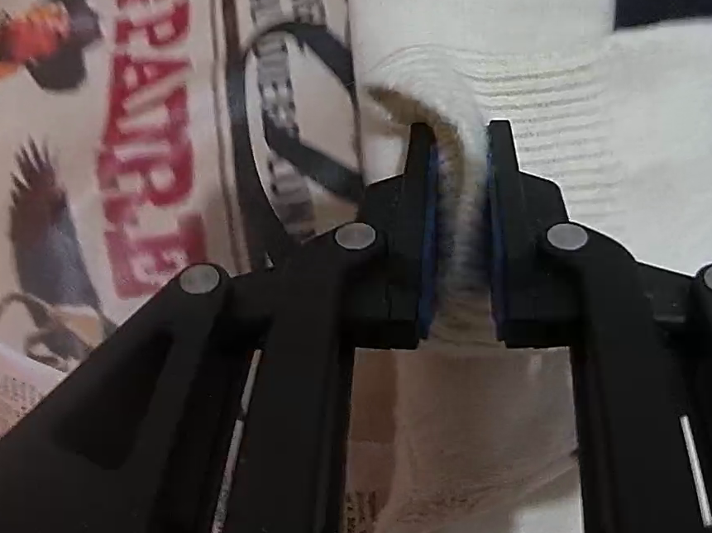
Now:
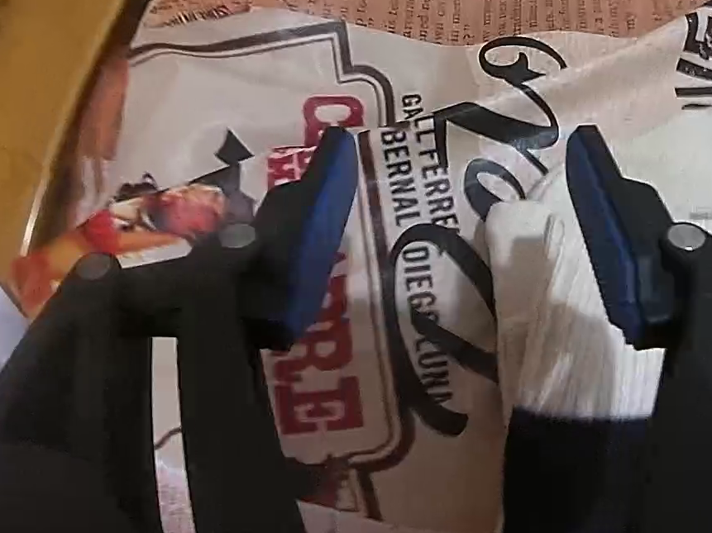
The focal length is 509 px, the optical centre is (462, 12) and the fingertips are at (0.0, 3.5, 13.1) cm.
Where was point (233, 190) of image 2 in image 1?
[79, 5]
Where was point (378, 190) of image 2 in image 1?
out of view
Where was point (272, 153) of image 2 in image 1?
out of view
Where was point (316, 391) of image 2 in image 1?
[154, 236]
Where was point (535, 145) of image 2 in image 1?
out of view
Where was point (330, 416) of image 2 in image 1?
[170, 270]
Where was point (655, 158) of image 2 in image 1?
out of view
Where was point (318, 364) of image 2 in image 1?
[155, 198]
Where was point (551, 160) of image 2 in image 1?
out of view
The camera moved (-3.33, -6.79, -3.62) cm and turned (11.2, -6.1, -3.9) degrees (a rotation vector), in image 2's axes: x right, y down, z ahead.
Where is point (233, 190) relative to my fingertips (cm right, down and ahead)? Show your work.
Same point in image 1: (79, 5)
Lens distortion: too large to triangulate
Estimated depth ≈ 23.1 cm
Right of the camera ≈ -11.8 cm
Down from the camera ≈ 9.2 cm
Offset = (right, down, depth) - fingertips = (-11.8, 9.2, 23.1) - (0.0, 3.5, 13.1) = (-11.8, 5.7, 10.0) cm
Between the fingers? no
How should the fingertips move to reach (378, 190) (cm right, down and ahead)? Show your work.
Same point in image 1: out of view, so can't triangulate
Estimated depth ≈ 24.6 cm
Right of the camera ≈ -4.3 cm
Down from the camera ≈ 9.1 cm
Offset = (right, down, depth) - fingertips = (-4.3, 9.1, 24.6) - (0.0, 3.5, 13.1) = (-4.3, 5.6, 11.5) cm
Between the fingers? no
